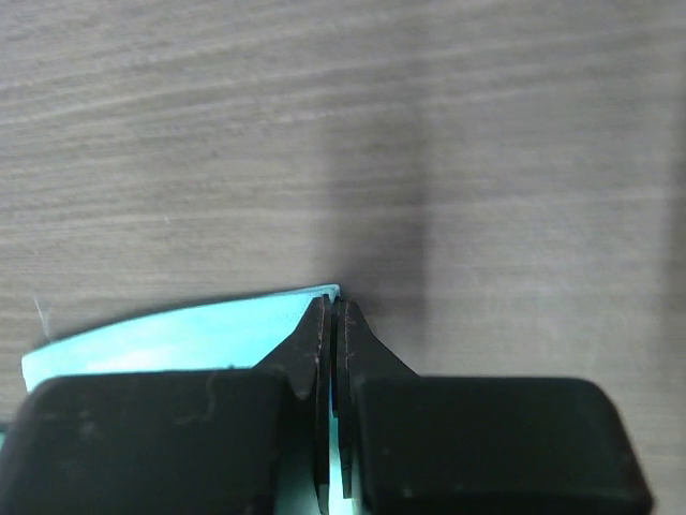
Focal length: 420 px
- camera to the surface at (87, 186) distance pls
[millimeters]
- approx. 164 mm
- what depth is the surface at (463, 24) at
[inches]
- approx. 4.8 in
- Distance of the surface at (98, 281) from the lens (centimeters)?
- approx. 17.6 cm
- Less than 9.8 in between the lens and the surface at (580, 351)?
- yes
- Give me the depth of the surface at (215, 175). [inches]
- approx. 5.9 in
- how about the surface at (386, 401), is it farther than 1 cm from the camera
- yes
